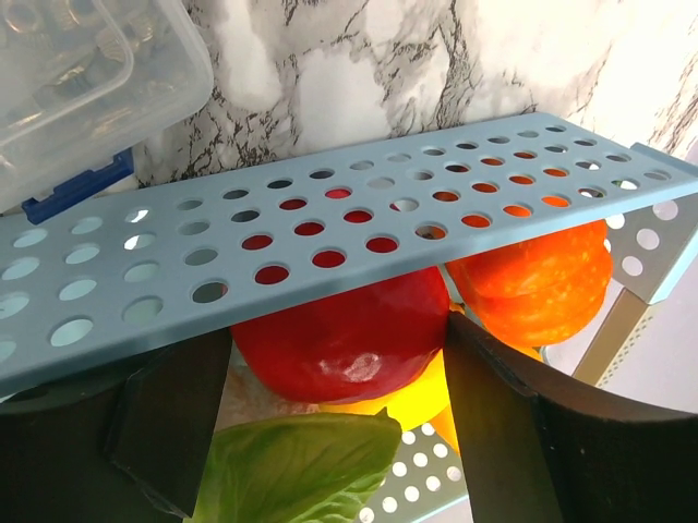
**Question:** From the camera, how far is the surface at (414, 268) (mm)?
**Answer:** 113 millimeters

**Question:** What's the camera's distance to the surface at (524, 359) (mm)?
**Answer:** 97 millimeters

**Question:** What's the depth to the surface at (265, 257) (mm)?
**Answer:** 112 millimeters

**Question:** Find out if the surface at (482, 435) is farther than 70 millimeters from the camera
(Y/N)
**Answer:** Y

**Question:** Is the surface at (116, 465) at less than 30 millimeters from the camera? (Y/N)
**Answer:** N

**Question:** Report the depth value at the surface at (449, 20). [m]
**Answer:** 0.156 meters

